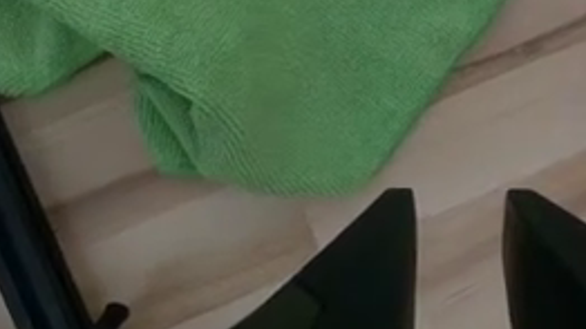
The surface at x=30, y=16 lies at roughly 30 cm from the camera.
The surface at x=133, y=151 lies at roughly 32 cm from the camera.
The surface at x=27, y=231 lies at roughly 31 cm from the camera.
